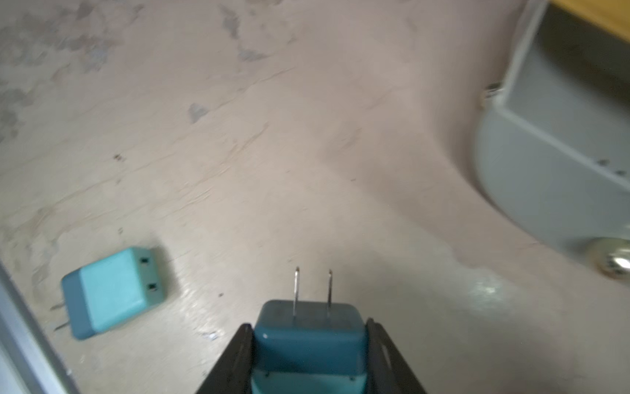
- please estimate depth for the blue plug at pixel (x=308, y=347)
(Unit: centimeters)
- 7.8 cm
